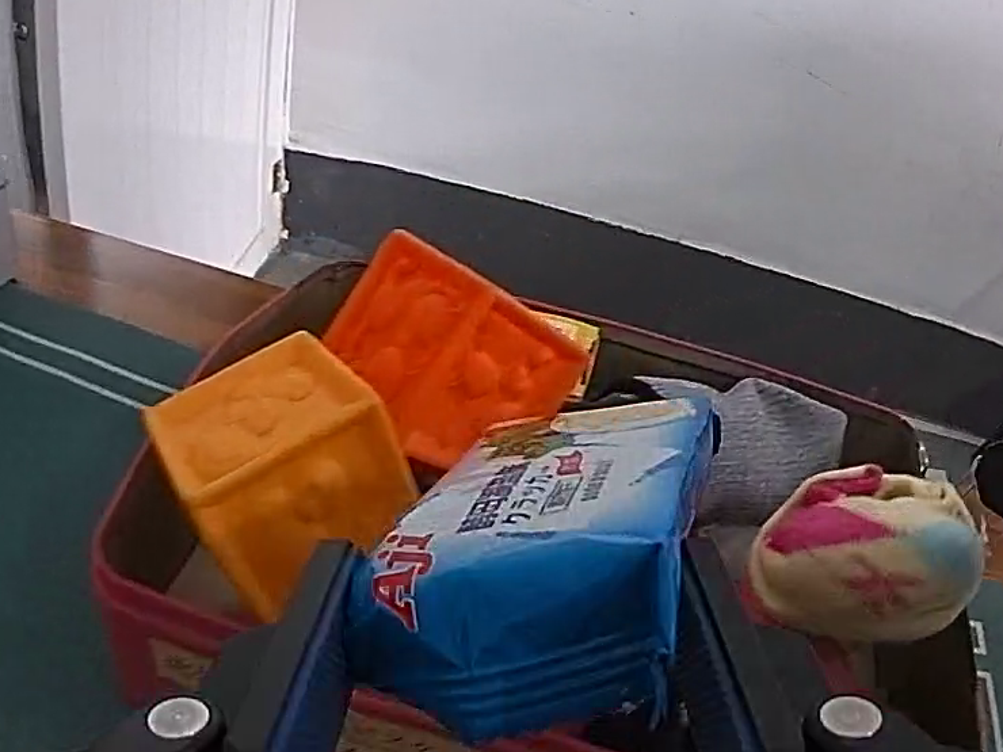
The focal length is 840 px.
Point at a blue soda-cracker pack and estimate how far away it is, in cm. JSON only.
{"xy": [514, 602], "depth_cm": 9.9}
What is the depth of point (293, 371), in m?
0.220
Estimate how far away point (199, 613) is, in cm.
17.8
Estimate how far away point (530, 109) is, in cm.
158.1
